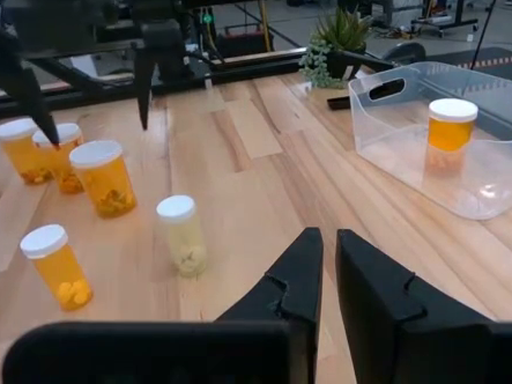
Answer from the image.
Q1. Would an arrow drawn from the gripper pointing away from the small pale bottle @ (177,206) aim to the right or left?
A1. Right

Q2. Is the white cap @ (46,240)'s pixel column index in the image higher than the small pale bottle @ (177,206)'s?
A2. No

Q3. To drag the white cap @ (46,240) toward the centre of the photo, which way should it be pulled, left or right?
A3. Right

